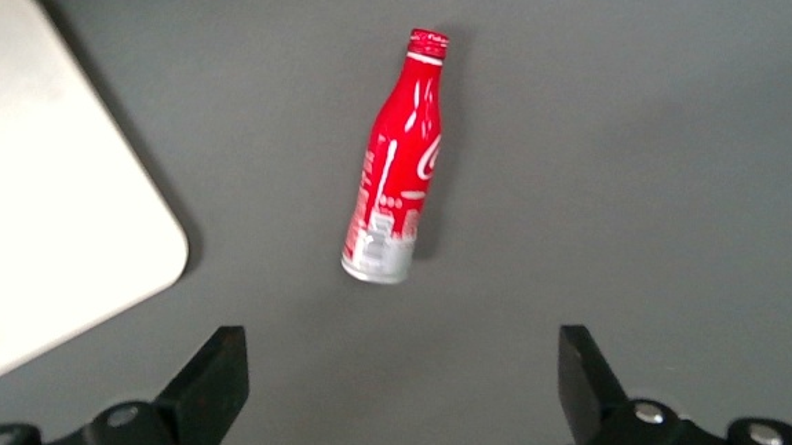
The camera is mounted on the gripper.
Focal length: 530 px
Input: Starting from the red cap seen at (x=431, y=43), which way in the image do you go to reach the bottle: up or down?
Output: down
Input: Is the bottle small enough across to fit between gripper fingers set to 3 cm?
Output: No
